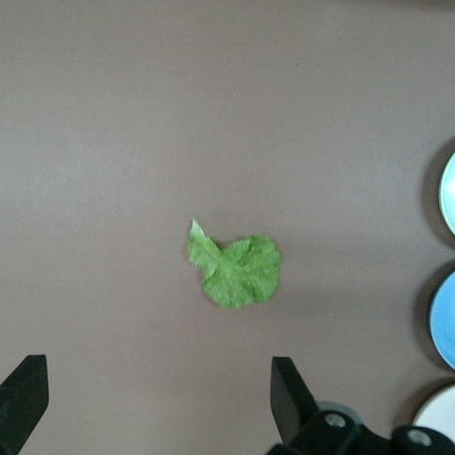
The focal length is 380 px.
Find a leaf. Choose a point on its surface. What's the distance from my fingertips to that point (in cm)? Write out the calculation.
Where the fingertips would meet: at (159, 378), depth ≈ 16.4 cm
Leaf: at (241, 272), depth ≈ 60.3 cm
Forward = object depth - fingertip depth = 60.3 - 16.4 = 43.9 cm
Right of the fingertips ≈ 10.4 cm
Down from the fingertips ≈ -0.3 cm
Straight-line distance = √(forward² + right² + down²) = √(43.9² + 10.4² + (-0.3)²) = 45.1 cm
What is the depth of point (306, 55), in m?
0.58
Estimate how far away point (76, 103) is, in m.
0.59
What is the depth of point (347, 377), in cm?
62.0
